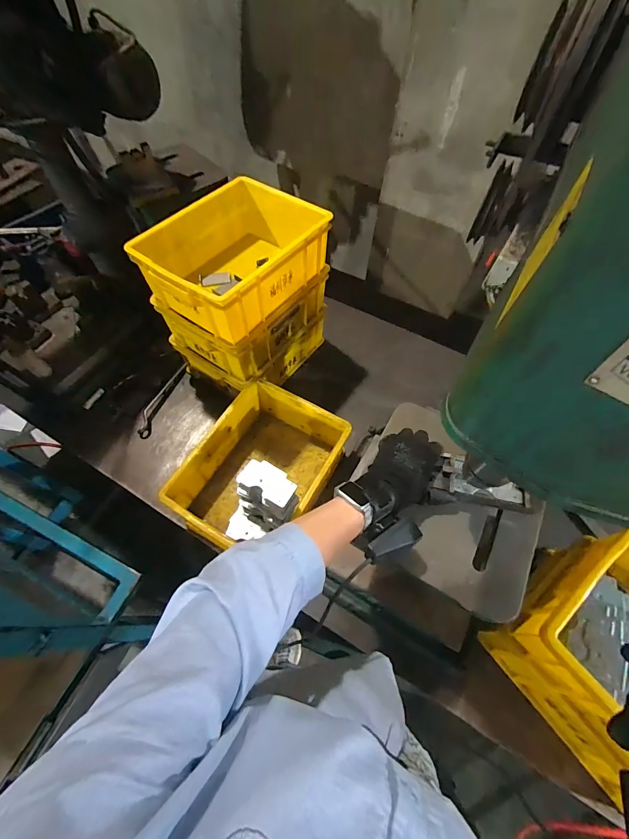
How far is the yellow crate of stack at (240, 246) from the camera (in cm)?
73.8
